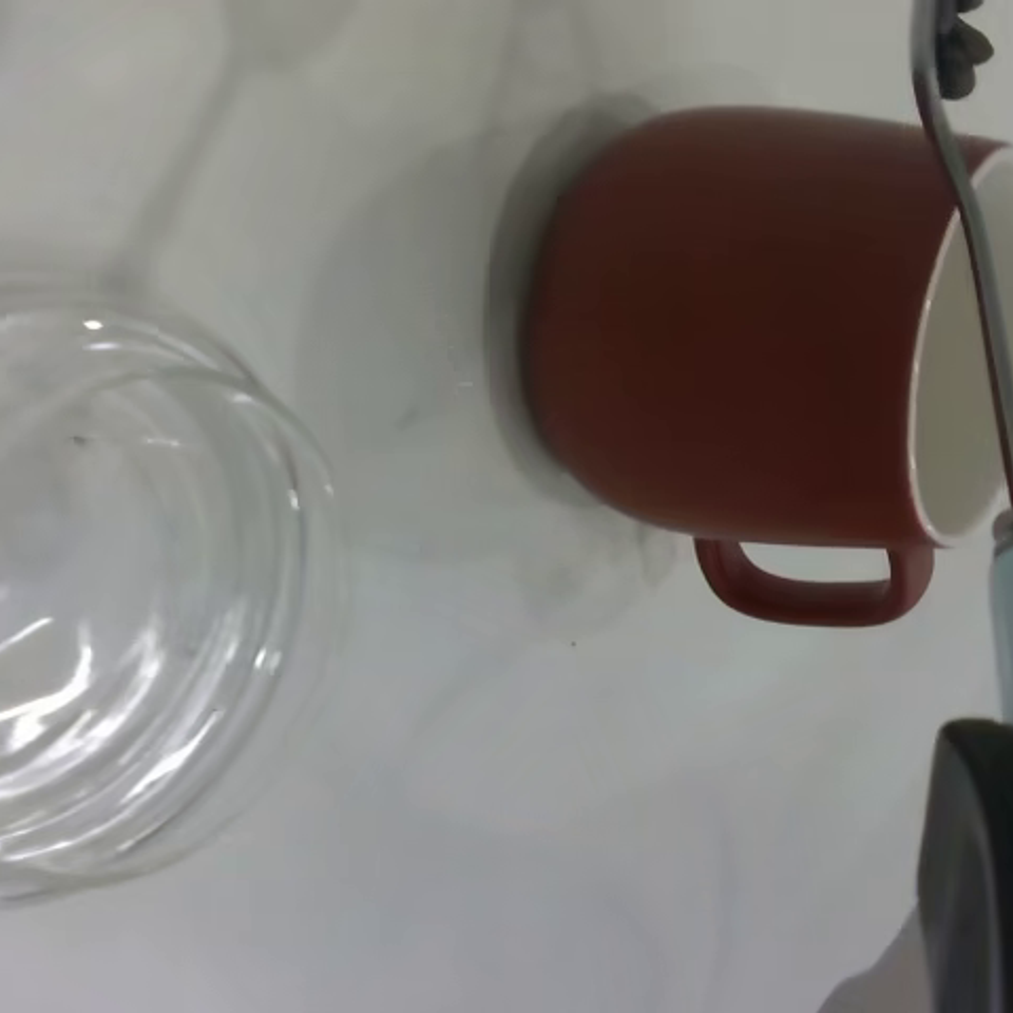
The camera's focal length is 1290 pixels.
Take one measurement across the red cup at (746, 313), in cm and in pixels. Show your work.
Physical span ≈ 12.4 cm
Opposite edges: (717, 110), (791, 621)
Apparent span = √((791 - 717)² + (621 - 110)²) = 516 px
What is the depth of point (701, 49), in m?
0.32
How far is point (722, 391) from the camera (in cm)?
24.2
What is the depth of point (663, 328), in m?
0.25
